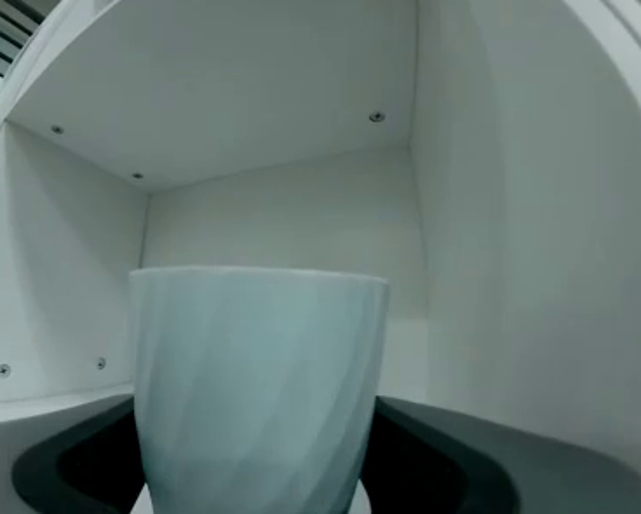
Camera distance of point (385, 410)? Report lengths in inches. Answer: Depth: 2.7 in.
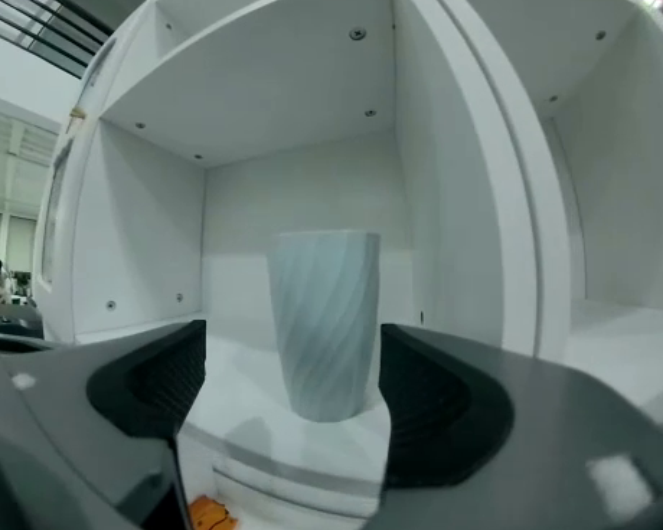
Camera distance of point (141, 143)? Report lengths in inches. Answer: Depth: 8.9 in.
